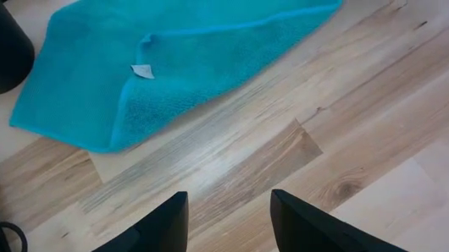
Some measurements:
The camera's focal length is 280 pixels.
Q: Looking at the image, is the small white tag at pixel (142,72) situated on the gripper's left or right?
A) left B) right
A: A)
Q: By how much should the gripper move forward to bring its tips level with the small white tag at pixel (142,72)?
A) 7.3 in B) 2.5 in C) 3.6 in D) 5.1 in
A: A)
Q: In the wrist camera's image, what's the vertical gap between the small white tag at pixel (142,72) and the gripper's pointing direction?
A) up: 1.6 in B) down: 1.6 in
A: A)
